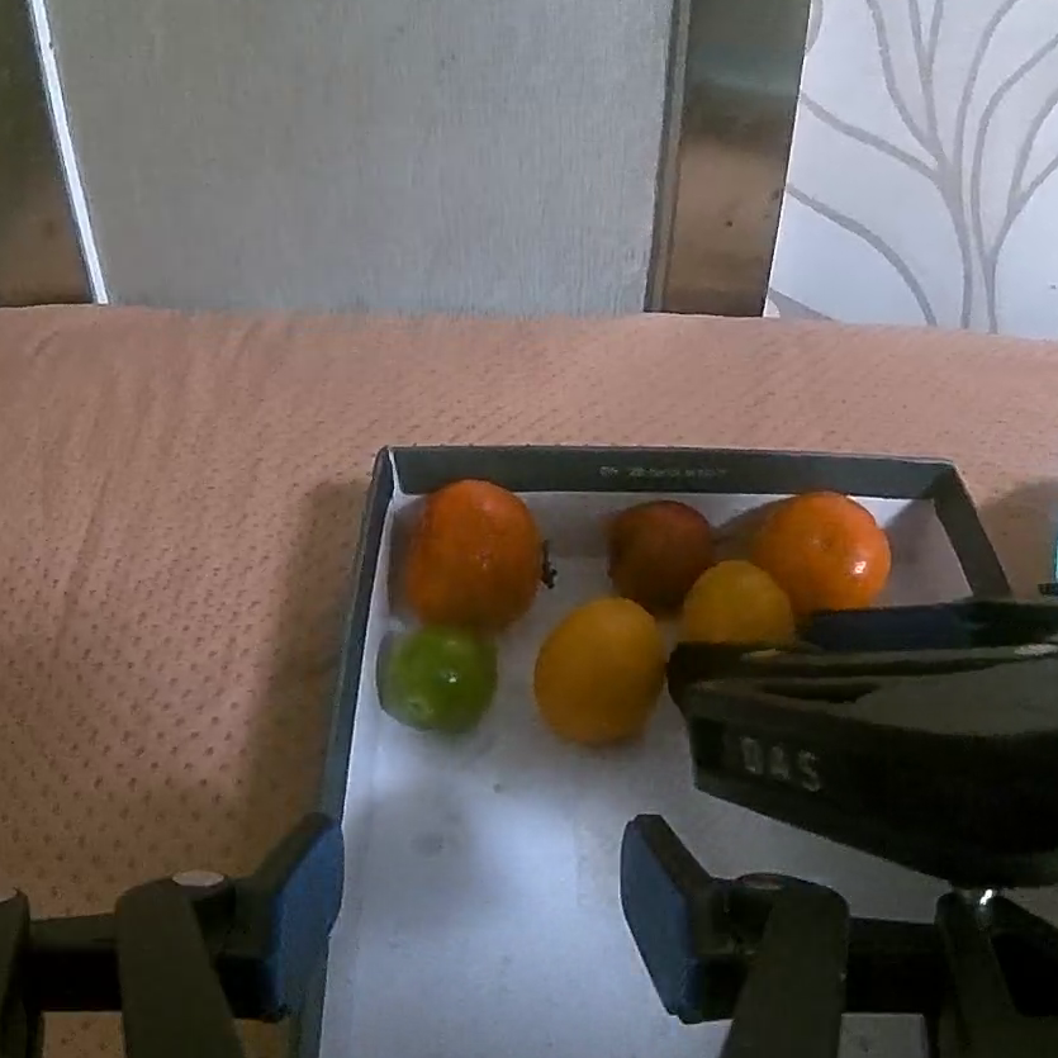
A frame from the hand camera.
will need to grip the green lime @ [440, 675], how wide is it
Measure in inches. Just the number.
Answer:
1.2
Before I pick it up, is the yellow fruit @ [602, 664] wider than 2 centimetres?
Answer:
yes
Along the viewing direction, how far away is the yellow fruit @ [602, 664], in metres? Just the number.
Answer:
0.231
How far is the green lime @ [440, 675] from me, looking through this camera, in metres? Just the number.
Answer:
0.237
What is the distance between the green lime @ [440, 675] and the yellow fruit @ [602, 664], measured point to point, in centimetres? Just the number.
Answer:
4.1
